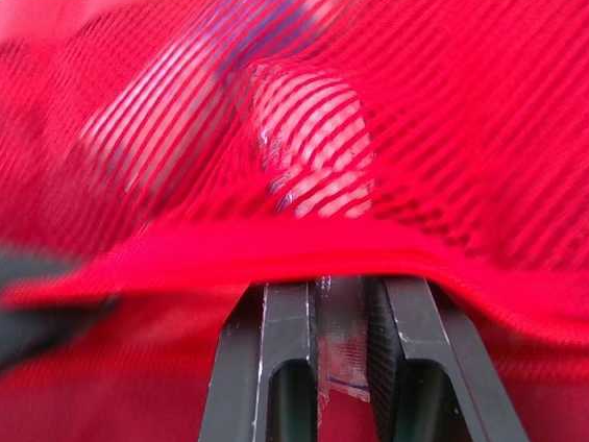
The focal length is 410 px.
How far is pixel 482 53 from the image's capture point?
0.365 ft

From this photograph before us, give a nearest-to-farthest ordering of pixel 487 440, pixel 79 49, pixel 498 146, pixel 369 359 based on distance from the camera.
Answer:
1. pixel 487 440
2. pixel 369 359
3. pixel 498 146
4. pixel 79 49

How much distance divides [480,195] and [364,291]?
3.9 centimetres

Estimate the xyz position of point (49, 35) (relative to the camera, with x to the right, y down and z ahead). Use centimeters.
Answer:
(-10.1, -7.6, 16.1)

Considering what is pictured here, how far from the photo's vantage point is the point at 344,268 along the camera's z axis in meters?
0.070

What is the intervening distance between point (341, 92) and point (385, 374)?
0.243 feet

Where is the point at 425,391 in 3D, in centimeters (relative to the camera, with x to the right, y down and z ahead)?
(2.0, 2.6, 6.1)

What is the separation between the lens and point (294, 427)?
0.063 m

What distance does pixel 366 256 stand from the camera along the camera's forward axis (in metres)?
0.071

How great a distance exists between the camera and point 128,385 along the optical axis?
109 mm

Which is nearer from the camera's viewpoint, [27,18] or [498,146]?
[498,146]

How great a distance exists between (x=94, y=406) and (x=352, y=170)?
0.095 metres

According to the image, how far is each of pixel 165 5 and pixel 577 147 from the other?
138 mm

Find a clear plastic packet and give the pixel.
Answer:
(343, 351)

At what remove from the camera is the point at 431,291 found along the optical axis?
0.228 ft

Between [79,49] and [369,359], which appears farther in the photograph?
[79,49]

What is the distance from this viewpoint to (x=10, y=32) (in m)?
0.162

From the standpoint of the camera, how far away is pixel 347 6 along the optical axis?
4.87 inches
